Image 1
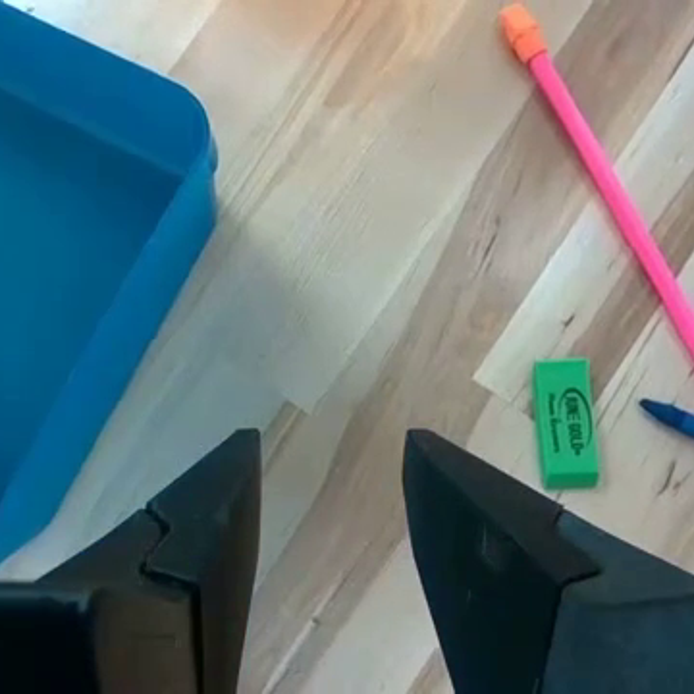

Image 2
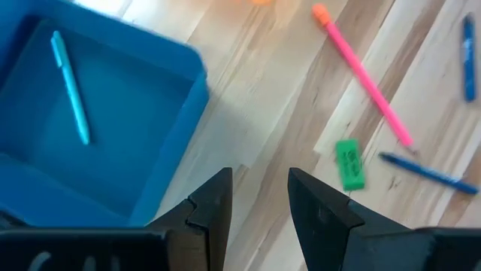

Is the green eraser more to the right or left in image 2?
right

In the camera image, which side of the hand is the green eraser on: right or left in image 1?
right

